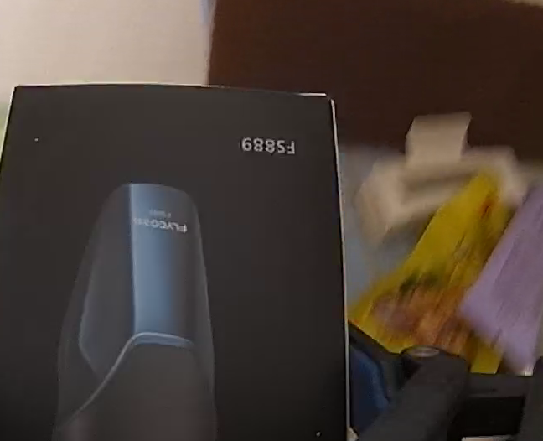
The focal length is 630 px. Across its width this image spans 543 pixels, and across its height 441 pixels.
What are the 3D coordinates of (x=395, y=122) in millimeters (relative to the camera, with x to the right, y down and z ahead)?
(68, -51, 332)

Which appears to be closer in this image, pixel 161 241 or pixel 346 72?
pixel 161 241

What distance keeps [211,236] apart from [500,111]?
24.5cm

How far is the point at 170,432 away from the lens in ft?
0.34

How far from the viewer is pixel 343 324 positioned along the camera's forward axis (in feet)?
0.42

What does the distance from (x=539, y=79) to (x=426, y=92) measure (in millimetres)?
63

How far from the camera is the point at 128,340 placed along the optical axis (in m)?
0.11

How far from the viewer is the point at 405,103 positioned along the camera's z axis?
0.32 meters

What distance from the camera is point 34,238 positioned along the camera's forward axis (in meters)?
0.12

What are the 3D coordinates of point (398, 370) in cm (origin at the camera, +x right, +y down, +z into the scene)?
(2.5, 2.9, 11.6)

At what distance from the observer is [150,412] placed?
10.5cm

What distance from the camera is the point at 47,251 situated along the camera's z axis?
12.4 cm

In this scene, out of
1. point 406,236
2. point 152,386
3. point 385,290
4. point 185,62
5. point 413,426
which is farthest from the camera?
point 185,62

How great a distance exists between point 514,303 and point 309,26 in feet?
0.52

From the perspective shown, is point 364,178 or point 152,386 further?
point 364,178

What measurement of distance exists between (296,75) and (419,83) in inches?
2.49

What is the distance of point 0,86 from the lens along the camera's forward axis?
0.34 meters

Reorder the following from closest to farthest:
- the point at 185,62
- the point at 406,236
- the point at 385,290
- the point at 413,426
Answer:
the point at 413,426, the point at 385,290, the point at 406,236, the point at 185,62

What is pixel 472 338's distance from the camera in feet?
0.91

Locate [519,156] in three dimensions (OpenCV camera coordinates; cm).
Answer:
(15.2, -3.6, 35.9)

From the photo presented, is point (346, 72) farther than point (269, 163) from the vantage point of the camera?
Yes

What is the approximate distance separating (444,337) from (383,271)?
5.1 centimetres

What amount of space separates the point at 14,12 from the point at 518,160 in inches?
13.15
